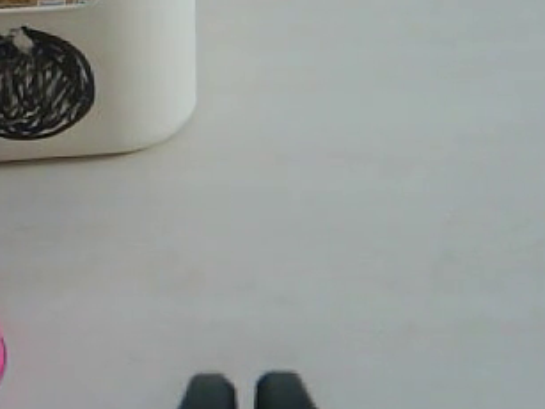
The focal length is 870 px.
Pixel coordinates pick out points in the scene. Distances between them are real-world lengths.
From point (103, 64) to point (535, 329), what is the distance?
0.776 feet

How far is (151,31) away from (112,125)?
0.06m

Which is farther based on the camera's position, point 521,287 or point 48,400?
point 521,287

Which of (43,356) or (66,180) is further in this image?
(66,180)

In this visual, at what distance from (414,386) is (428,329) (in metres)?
0.03

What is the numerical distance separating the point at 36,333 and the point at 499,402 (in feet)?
0.62

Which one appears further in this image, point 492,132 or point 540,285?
point 492,132

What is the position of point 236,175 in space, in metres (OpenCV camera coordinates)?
(-0.019, -0.015, 0.454)

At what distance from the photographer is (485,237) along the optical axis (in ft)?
1.34

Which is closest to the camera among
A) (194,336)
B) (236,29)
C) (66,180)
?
(194,336)

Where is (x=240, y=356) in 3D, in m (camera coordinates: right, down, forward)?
(-0.013, 0.061, 0.352)

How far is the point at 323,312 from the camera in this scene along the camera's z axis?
0.37 meters

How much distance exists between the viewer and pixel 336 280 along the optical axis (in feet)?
1.27

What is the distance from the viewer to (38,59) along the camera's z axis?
0.42m

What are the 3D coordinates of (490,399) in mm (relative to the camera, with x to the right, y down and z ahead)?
(82, 73, 333)

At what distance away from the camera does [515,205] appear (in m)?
0.43

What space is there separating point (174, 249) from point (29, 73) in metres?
0.12

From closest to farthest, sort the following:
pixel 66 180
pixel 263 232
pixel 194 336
pixel 194 336 < pixel 263 232 < pixel 66 180

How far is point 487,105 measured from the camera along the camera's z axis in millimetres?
504

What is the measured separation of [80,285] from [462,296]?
16.7 centimetres

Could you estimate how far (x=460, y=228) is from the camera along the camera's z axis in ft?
1.36

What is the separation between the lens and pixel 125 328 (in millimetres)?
366

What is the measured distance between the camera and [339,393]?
336 mm
